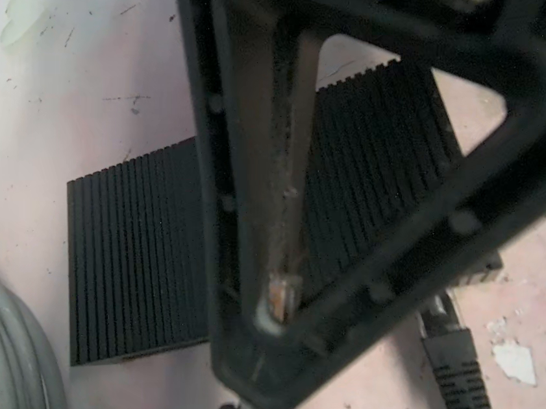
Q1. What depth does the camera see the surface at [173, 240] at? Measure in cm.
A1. 15.6

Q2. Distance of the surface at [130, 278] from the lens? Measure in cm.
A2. 15.9

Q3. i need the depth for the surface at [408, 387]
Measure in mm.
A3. 147

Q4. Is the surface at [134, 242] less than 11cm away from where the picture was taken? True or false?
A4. false

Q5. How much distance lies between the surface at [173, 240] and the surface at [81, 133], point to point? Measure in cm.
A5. 9.8

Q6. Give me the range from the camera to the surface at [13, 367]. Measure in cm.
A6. 18.4

